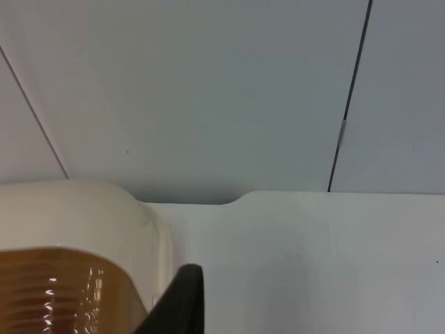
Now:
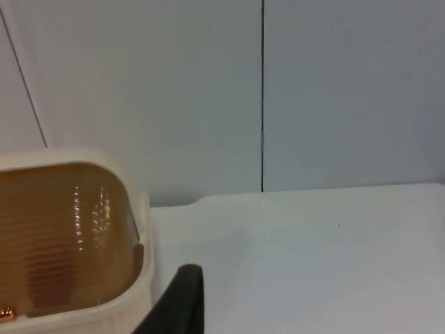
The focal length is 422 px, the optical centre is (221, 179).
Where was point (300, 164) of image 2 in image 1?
[390, 165]
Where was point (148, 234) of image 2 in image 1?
hidden
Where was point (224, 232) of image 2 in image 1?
[275, 258]
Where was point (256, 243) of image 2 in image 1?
[318, 283]
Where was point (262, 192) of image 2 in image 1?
[328, 192]
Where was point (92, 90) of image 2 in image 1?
[95, 56]
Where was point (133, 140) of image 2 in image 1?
[156, 123]
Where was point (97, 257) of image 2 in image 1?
out of view
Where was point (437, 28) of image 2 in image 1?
out of view
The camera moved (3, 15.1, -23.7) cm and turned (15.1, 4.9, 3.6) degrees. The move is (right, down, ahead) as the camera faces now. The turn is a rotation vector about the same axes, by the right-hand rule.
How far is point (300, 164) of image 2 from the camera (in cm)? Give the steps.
Same point in image 1: (390, 165)
Lens distortion: small
Without the rotation = (390, 165) rotated by (-15.1, -4.9, -3.6) degrees = (355, 267)
Parallax in y = 267 − 164 = 103 px
Pixels from centre = 267 − 179 = 88 px
Depth = (focal length × move down − pixels from centre × move ahead) / parallax = (422 × 15.1 − 88 × (-23.7)) / 103 = (6372.2 − (-2085.6)) / 103 = 8457.8 / 103 = 82.1 cm
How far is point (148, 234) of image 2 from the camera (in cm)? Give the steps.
Same point in image 1: hidden, so can't triangulate
Estimated depth ≈ 57.0 cm
